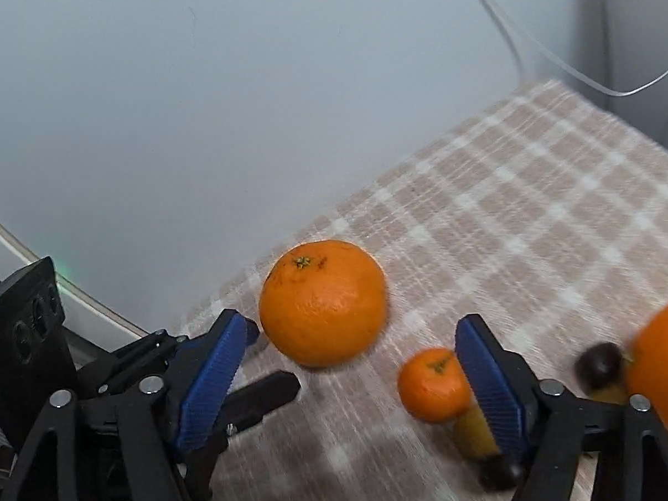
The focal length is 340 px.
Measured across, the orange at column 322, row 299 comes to 6.9cm.
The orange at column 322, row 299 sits 16.1cm from the camera.
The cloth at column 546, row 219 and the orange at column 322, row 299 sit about 14.7cm from each other.
